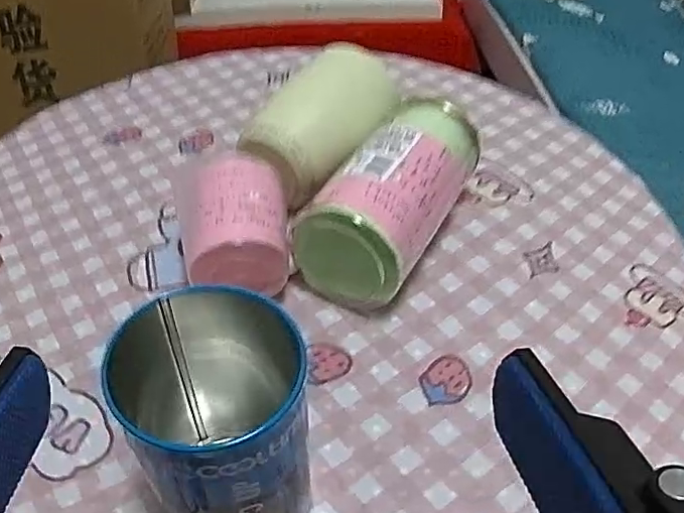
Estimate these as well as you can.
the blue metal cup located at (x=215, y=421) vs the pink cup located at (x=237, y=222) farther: the pink cup
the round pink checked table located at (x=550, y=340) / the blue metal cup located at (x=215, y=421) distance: 21 cm
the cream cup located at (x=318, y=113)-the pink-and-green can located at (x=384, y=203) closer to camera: the pink-and-green can
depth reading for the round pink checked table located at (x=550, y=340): 31 cm
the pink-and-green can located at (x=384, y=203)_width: 6 cm
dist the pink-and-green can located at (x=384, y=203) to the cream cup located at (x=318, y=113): 10 cm
